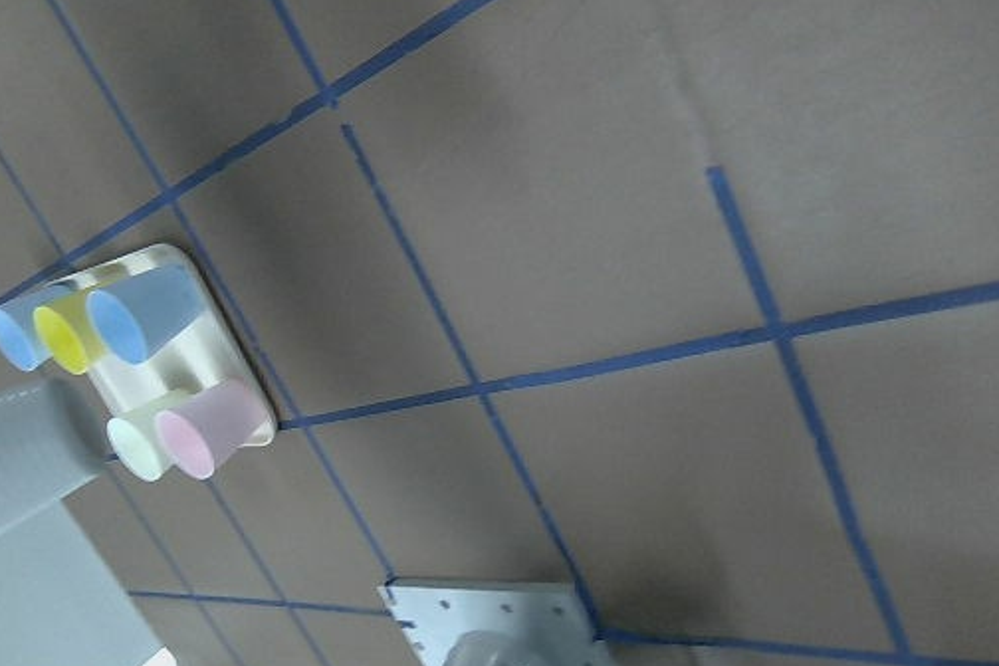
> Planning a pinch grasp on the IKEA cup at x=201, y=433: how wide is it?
approximately 6.5 cm
